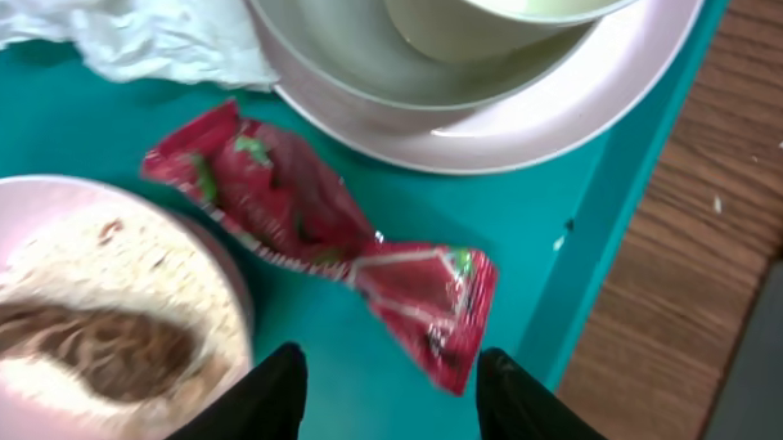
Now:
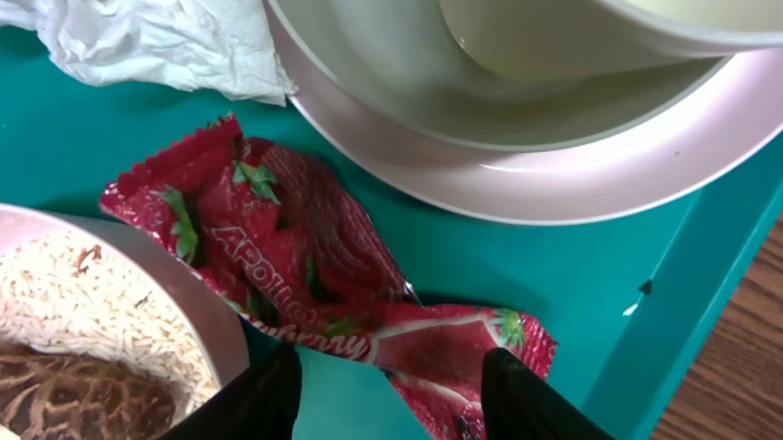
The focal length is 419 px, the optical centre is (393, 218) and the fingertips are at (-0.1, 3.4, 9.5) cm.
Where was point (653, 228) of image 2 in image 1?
[570, 175]
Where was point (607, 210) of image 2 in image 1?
[532, 156]
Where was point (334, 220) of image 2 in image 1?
[316, 183]
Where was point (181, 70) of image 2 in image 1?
[187, 67]
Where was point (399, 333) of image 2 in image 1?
[371, 261]
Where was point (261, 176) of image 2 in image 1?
[257, 146]
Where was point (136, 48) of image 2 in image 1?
[152, 51]
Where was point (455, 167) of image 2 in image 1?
[409, 135]
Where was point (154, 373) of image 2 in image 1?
[174, 320]
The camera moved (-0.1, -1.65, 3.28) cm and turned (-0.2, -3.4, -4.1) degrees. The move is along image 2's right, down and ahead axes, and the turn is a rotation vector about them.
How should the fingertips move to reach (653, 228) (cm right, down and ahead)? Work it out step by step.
Match in image 1: (570, 175)
Lens distortion: small
Corrected for the turn = (570, 175) rotated by (0.2, 3.4, 4.1) degrees = (603, 186)
Disparity in x = 603 - 653 = -50 px
Pixels from centre = 603 - 393 = 210 px
Depth = (focal length * move right - pixels from centre * move ahead) / disparity = (419 * (-0.1) - 210 * 3.28) / (-50) = (-41.9 - 688.8) / (-50) = -730.7 / (-50) = 14.6 cm
Right of the camera = (x - centre x) * depth / focal length = (653 - 393) * 14.6 / 419 = 9.1 cm
Down from the camera = (y - centre y) * depth / focal length = (228 - 218) * 14.6 / 419 = 0.3 cm
Offset = (right, down, depth) - fingertips = (9.1, 0.3, 14.6) - (-0.1, 3.4, 9.5) = (9.2, -3.1, 5.1) cm
Would closing now pinch that exact spot? no
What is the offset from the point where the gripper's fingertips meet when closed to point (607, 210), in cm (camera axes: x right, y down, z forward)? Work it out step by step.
Match in image 1: (532, 156)
Lens distortion: small
Corrected for the turn = (532, 156) rotated by (0.2, 3.4, 4.1) degrees = (565, 164)
Disparity in y = 164 - 210 = -46 px
Pixels from centre = 164 - 218 = -54 px
Depth = (focal length * move down - pixels from centre * move ahead) / disparity = (419 * (-1.65) - (-54) * 3.28) / (-46) = (-691.35 - (-177.12)) / (-46) = -514.23 / (-46) = 11.2 cm
Right of the camera = (x - centre x) * depth / focal length = (607 - 393) * 11.2 / 419 = 5.7 cm
Down from the camera = (y - centre y) * depth / focal length = (210 - 218) * 11.2 / 419 = -0.2 cm
Offset = (right, down, depth) - fingertips = (5.7, -0.2, 11.2) - (-0.1, 3.4, 9.5) = (5.8, -3.6, 1.7) cm
Would closing now pinch that exact spot? no
